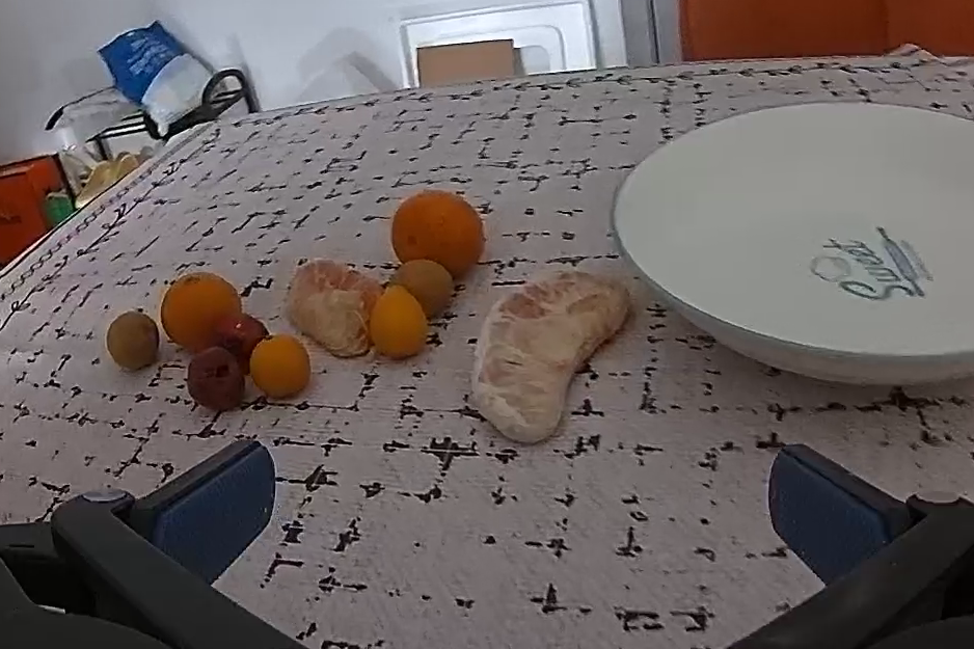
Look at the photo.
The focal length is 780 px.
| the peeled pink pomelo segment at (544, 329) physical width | 1.6 inches |
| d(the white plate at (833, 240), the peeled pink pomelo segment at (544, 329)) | 5.5 inches |
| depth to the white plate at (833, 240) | 12.8 inches |
